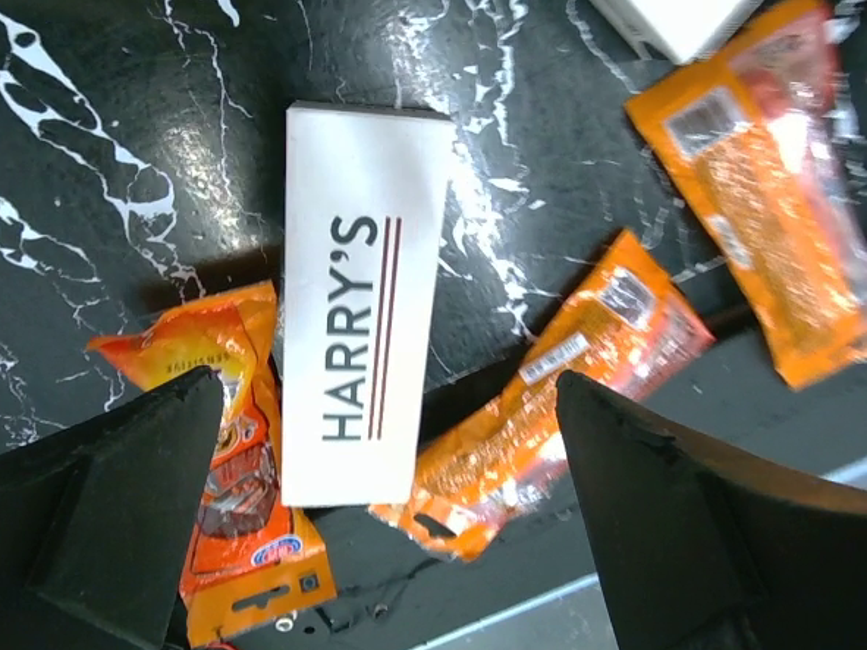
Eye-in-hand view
Input: Which sideways move, left or right, gets the gripper away from the orange packet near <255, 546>?
Output: Right
Input: On the screen, to get to the box near <366, 169>, which vertical direction does the orange packet need to take?
Output: Up
Input: With a forward move of 0.2 metres, do the fingertips end up beyond where they'd be level with the box near <366, 169>?
Output: Yes
Input: Would the box near <366, 169> need to move right to be level horizontally with the gripper, the gripper staying put?
Output: Yes
